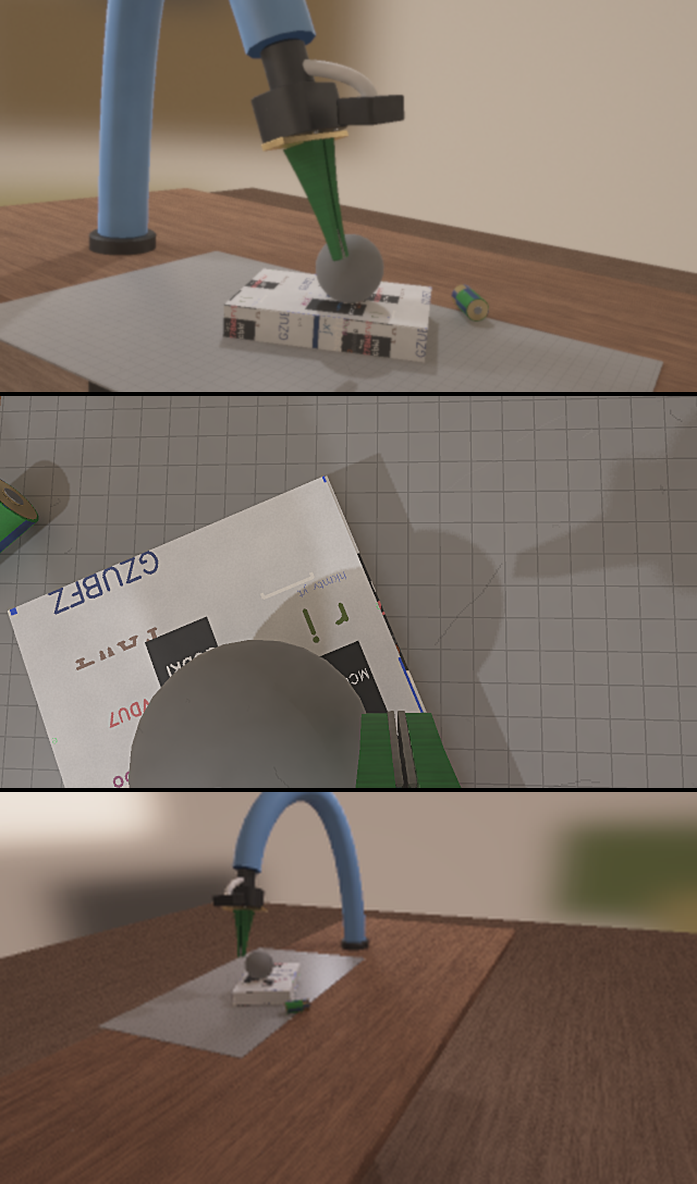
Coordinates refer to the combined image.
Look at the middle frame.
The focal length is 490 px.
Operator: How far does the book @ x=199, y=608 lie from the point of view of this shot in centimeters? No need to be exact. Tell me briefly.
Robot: Depth: 18 centimetres.
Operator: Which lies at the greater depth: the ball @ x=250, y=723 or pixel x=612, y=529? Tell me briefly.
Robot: Pixel x=612, y=529 is more distant.
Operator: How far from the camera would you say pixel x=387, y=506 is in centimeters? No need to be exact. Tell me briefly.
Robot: The depth is 21 centimetres.
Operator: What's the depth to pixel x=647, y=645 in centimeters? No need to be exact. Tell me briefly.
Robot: 20 centimetres.
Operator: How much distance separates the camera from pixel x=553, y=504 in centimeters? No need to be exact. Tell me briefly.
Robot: Close to 20 centimetres.
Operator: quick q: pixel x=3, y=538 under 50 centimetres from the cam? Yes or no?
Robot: yes
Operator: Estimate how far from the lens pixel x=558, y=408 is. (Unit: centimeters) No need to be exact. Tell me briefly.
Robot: 21 centimetres from the camera.
